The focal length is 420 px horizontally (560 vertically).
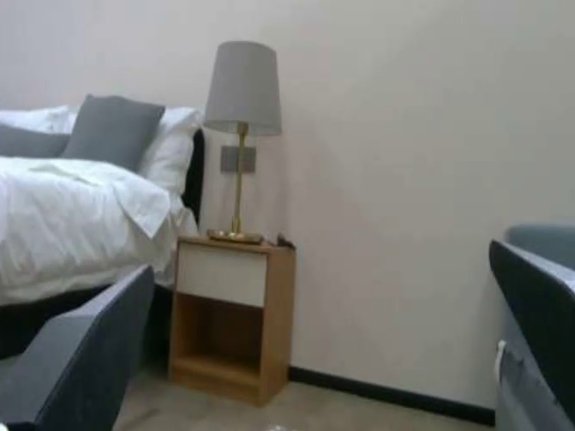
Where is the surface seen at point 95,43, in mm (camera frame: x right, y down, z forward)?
(-1008, -679, 2220)

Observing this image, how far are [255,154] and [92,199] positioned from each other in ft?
2.625

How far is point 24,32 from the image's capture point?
2.367m

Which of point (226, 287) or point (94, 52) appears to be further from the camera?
point (94, 52)

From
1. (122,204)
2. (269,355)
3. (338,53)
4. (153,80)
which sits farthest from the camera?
(153,80)

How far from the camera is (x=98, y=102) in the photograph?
1.826 meters

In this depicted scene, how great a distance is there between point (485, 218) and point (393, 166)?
1.251 feet

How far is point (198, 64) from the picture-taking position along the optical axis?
6.677ft

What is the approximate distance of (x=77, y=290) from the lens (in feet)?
4.089

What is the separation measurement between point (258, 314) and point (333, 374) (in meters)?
0.370

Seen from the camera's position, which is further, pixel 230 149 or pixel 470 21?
pixel 230 149

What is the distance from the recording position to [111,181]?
1439 millimetres

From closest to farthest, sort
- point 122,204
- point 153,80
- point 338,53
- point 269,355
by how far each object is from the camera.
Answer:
point 122,204
point 269,355
point 338,53
point 153,80

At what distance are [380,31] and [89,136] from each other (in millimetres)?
1248

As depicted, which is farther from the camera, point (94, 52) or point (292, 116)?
point (94, 52)

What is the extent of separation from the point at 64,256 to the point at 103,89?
1.240 m

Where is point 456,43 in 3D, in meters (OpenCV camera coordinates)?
(0.671, -0.513, 1.670)

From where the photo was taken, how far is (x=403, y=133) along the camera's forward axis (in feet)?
5.674

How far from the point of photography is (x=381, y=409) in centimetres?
164.0

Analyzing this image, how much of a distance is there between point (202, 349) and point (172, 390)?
0.805ft

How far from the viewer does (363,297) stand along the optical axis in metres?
1.757

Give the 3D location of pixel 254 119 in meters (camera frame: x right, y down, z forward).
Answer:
(-0.125, -0.270, 1.593)

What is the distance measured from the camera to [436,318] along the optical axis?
1664 mm
